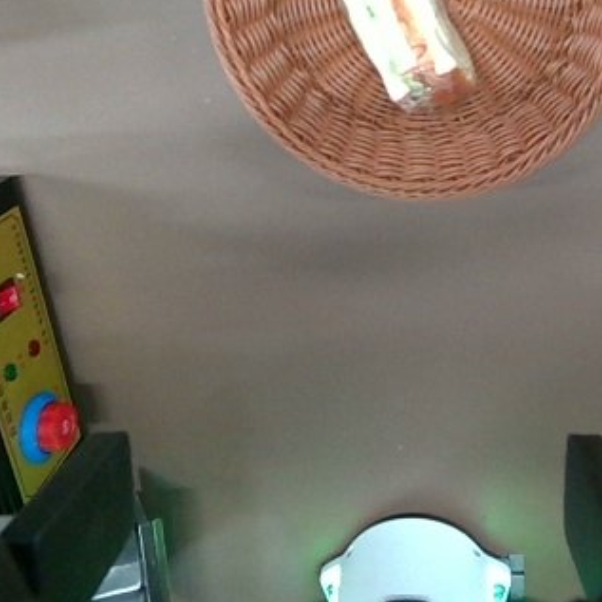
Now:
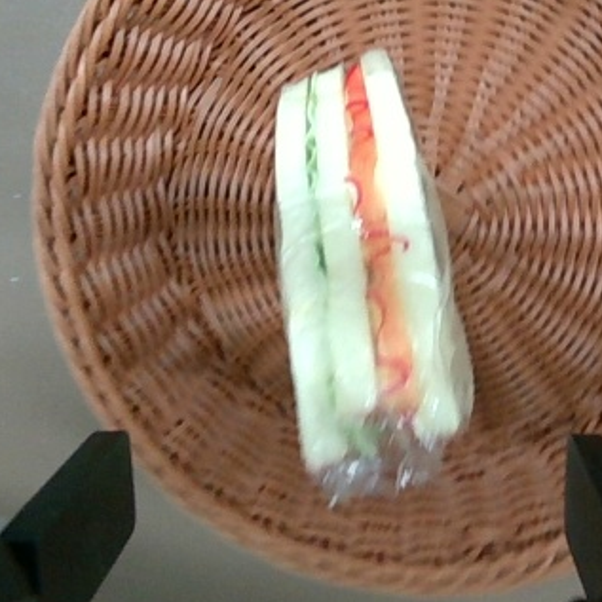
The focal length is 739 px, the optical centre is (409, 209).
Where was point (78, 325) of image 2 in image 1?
[257, 99]
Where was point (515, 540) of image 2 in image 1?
[524, 148]
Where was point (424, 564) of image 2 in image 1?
[479, 174]
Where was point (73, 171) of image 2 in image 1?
[228, 17]
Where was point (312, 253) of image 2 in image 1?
[364, 11]
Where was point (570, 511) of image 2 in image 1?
on the gripper
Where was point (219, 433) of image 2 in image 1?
[348, 143]
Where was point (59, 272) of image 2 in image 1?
[239, 72]
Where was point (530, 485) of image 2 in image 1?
[528, 119]
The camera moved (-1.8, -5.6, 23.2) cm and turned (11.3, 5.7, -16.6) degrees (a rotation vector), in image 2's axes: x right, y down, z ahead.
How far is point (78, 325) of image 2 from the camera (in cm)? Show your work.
In image 1: (257, 99)
Lens distortion: small
With the camera's turn undone = (257, 99) rotated by (-11.3, -5.7, 16.6) degrees = (200, 193)
Shift in y = 193 - 325 = -132 px
Pixels from centre = 193 - 209 = -16 px
Depth = (focal length × move down - pixels from centre × move ahead) / shift = (739 × (-5.6) - (-16) × 23.2) / (-132) = (-4138.4 - (-371.2)) / (-132) = -3767.2 / (-132) = 28.5 cm
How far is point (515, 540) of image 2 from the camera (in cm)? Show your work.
In image 1: (524, 148)
Lens distortion: small
With the camera's turn undone = (524, 148) rotated by (-11.3, -5.7, 16.6) degrees = (442, 317)
Shift in y = 317 - 540 = -223 px
Pixels from centre = 317 - 209 = 108 px
Depth = (focal length × move down - pixels from centre × move ahead) / shift = (739 × (-5.6) - 108 × 23.2) / (-223) = (-4138.4 - 2505.6) / (-223) = -6644 / (-223) = 29.8 cm
